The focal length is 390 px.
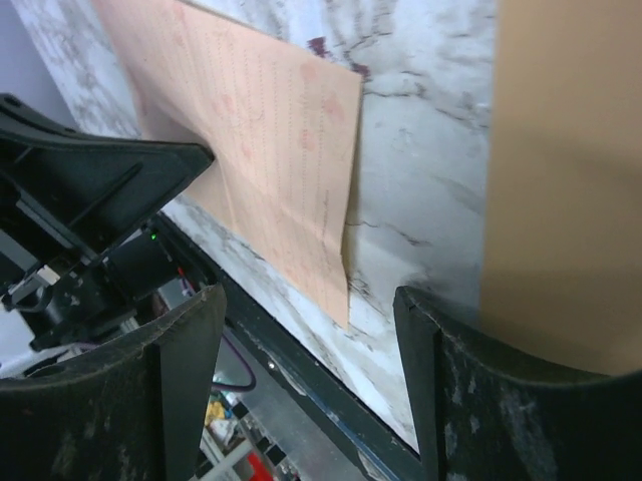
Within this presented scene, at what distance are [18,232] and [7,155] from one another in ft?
0.13

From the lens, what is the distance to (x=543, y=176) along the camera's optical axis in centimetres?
8.4

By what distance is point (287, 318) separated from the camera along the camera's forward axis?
28.0cm

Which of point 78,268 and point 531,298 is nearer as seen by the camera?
point 531,298

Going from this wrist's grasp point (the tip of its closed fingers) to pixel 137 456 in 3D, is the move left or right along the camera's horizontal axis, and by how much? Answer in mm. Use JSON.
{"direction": "left", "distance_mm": 33}

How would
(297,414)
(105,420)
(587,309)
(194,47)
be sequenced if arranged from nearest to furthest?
(105,420), (587,309), (194,47), (297,414)

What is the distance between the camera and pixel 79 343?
1.248ft

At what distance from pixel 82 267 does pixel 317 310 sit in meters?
0.13

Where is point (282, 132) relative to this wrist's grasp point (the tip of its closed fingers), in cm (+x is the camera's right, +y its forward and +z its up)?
(-1.0, 0.4, 6.3)

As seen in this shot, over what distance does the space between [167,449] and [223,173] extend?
15.9 centimetres

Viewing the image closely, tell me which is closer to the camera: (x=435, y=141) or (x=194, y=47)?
(x=435, y=141)

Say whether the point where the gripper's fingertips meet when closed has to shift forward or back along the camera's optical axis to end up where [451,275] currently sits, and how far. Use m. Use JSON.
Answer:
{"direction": "back", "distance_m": 0.025}

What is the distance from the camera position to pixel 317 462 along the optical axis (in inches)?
19.53

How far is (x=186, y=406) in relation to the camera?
0.352 feet

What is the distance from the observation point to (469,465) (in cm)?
7.4

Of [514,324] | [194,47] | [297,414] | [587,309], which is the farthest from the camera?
[297,414]

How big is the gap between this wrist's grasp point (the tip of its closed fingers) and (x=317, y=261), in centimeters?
4.5

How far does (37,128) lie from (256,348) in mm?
266

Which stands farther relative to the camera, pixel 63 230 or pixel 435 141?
pixel 63 230

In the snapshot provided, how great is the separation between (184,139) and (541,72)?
8.39 inches

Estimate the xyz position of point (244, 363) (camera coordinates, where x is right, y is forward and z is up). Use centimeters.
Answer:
(-9.7, 47.9, -14.6)

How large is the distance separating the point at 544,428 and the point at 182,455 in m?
0.09

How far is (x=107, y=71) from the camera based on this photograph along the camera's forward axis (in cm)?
29.4

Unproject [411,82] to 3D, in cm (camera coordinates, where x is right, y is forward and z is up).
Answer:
(2.2, 9.8, 4.0)

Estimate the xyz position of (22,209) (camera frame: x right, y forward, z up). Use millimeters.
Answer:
(-153, 197, 17)

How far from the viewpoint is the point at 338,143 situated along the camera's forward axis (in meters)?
0.13

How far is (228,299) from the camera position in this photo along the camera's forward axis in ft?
1.28
